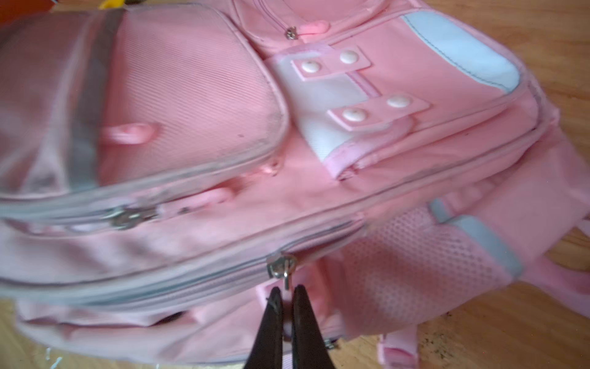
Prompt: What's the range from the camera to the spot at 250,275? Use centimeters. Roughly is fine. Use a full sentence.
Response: The spot at 250,275 sits 9 centimetres from the camera.

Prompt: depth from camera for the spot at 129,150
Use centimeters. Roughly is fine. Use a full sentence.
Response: The spot at 129,150 sits 9 centimetres from the camera.

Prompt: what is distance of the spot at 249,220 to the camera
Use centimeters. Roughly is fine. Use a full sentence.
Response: The distance between the lens and the spot at 249,220 is 9 centimetres.

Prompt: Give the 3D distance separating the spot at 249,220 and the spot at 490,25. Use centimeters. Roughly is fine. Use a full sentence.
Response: The distance of the spot at 249,220 from the spot at 490,25 is about 33 centimetres.

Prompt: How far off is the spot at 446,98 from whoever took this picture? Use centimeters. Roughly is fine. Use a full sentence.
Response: The estimated depth of the spot at 446,98 from the camera is 13 centimetres.

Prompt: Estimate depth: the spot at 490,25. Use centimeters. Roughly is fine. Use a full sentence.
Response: As far as I can tell, the spot at 490,25 is 23 centimetres from the camera.

